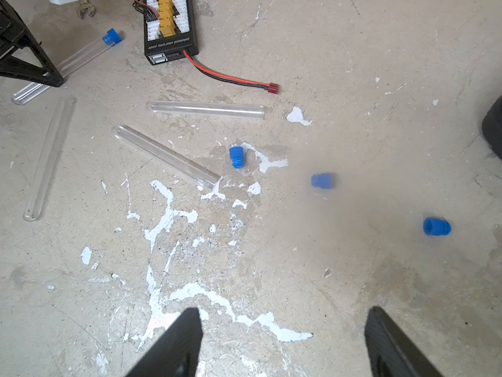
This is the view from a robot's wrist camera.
Input: Could you work out the full three-part move from my fingertips to the black connector board at (165, 25)?
Output: You'd move 16 cm to the left, 11 cm up and 33 cm forward.
